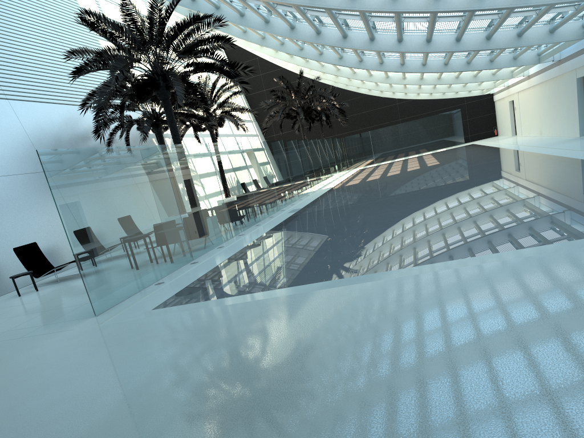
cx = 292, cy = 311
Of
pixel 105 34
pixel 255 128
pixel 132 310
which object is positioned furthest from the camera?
pixel 255 128

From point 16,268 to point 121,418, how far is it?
1242 centimetres

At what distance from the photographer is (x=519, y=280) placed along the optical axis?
5.04m

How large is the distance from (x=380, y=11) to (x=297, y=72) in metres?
31.6

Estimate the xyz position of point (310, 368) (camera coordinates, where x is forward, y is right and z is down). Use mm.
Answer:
(4122, 154, 474)

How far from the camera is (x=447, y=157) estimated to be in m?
28.7

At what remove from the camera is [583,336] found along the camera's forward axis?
11.7 feet

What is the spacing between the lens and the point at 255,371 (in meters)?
4.34

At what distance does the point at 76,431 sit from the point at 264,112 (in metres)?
42.8

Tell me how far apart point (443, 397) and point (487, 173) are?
14.5 meters

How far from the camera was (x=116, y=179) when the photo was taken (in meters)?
9.15

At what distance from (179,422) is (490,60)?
23647mm

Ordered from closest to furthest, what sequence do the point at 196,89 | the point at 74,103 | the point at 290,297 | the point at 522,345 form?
1. the point at 522,345
2. the point at 290,297
3. the point at 196,89
4. the point at 74,103

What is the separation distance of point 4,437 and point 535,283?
5043mm

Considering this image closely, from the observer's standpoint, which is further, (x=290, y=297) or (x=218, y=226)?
(x=218, y=226)

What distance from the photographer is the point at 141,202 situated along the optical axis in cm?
988

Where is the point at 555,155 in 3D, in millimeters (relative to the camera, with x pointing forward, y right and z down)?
(16174, 8580, -5078)

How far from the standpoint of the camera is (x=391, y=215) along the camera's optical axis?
1173 centimetres

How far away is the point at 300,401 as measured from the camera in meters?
3.61

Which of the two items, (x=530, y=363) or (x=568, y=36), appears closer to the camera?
(x=530, y=363)

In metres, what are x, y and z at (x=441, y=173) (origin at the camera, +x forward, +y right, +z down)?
(19.28, 5.80, -5.34)

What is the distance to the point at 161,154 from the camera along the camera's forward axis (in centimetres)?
1094

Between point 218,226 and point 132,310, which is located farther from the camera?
point 218,226
